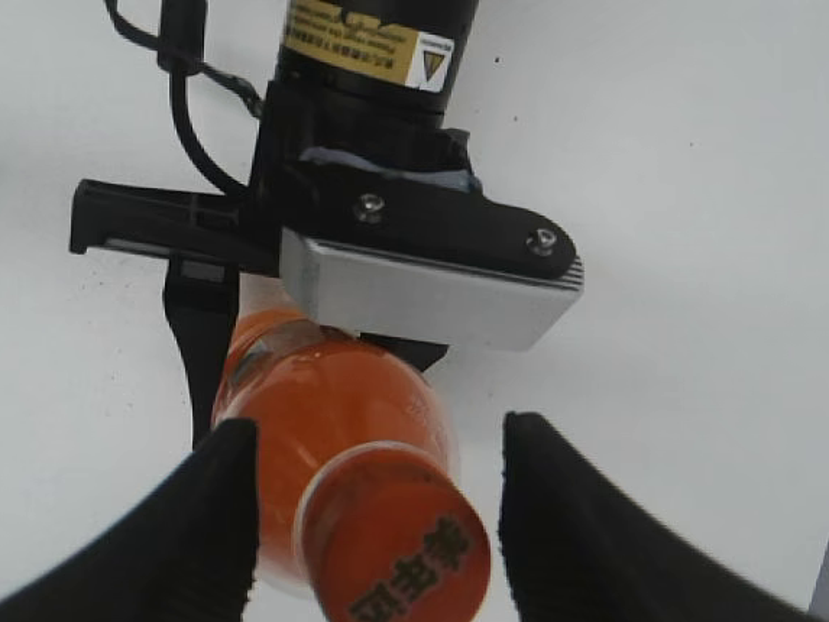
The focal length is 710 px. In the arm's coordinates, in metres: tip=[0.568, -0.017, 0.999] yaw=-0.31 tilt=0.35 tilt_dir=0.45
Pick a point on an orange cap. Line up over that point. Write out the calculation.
Orange cap: pixel (397, 566)
Where the gripper would land: (385, 470)
Error right in the picture: about -0.002 m
Error up in the picture: about -0.011 m
Picture right, in the arm's axes = (cos(yaw), sin(yaw)) = (cos(-0.31), sin(-0.31)) = (0.952, -0.305)
Picture up, in the arm's axes = (-sin(yaw), cos(yaw)) = (0.305, 0.952)
Move = error right * picture right + error up * picture up = -0.002 * (0.952, -0.305) + (-0.011) * (0.305, 0.952) = (-0.005, -0.010) m
New position = tip + move = (0.568, -0.017) + (-0.005, -0.010) = (0.563, -0.027) m
Length of the move = sqrt((-0.005)^2 + (-0.010)^2) = 0.011 m
Lined up before moving (within 0.02 m)? 0.011 < 0.02, so yes
